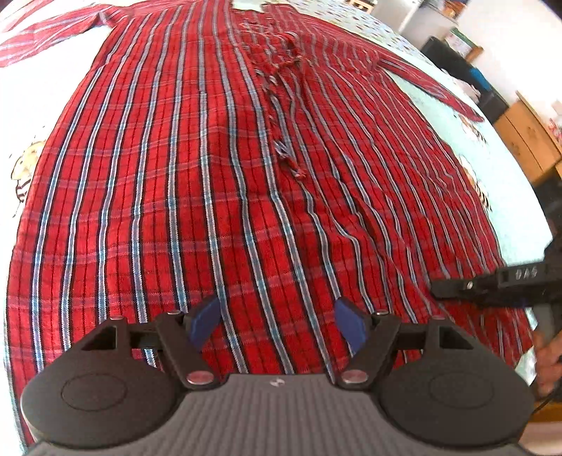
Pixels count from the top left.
Query: Measured from the camera, is the surface at 419,177 farther than the surface at 392,275? Answer yes or no.
Result: yes
Query: What's the distance from my viewpoint to the surface at 437,84?
Result: ~57.8 centimeters
Query: For this photo, is the surface at 156,114 or the surface at 68,326 closer to the camera?
Result: the surface at 68,326
Query: Estimate the distance that separates the surface at 156,114 and the surface at 419,177.
Result: ~31.2 centimeters
Query: please estimate depth for the surface at 182,105
Result: ~22.0 centimeters
Query: Compute the norm of the vector from the surface at 392,275 to the surface at 437,84.
Result: ~71.7 centimeters
